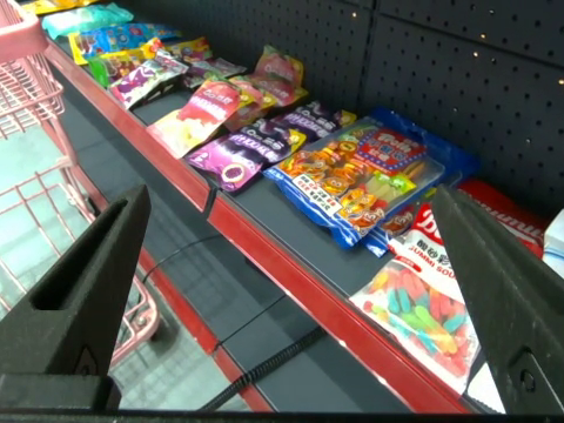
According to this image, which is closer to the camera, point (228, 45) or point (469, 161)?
point (469, 161)

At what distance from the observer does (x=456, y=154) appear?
541 mm

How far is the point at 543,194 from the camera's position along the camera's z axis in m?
0.515

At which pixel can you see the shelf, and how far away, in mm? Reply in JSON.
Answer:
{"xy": [284, 273], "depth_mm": 463}

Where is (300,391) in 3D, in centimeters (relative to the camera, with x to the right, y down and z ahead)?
(3.5, 34.6, 74.6)

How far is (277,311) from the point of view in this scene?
873mm

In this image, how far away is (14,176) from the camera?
1.362 meters

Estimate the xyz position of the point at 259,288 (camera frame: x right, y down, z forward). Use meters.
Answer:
(-0.053, 0.182, 0.913)

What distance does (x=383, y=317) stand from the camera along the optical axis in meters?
0.386

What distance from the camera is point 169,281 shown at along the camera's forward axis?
927 mm

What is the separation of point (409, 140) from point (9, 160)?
150.0cm

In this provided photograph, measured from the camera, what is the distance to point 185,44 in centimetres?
89.4

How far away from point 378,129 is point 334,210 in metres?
0.186

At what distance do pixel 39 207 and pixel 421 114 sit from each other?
3.899 ft

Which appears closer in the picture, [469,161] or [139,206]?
[139,206]

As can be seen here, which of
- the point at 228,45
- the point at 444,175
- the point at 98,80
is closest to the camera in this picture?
the point at 444,175

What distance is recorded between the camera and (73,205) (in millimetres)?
1195

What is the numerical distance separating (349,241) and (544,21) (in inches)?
12.14
